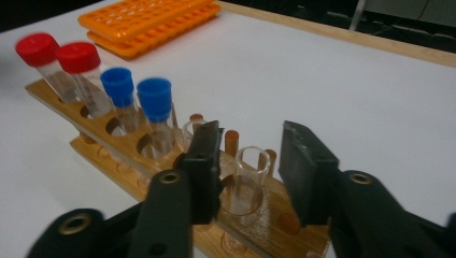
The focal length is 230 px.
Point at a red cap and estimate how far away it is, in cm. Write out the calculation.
Position in the image: (77, 57)
Opposite edges: (61, 63), (95, 51)
Size in the image = sqrt((95 - 61)^2 + (63 - 51)^2) = 36 px
Physical size: about 1.9 cm
Depth = focal length * physical size / size in the image = 230 * 1.9 / 36 = 12.1 cm
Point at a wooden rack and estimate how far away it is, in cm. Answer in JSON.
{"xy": [268, 230], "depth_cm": 8.5}
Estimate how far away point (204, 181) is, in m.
0.074
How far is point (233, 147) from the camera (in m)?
0.155
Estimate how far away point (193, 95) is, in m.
0.311
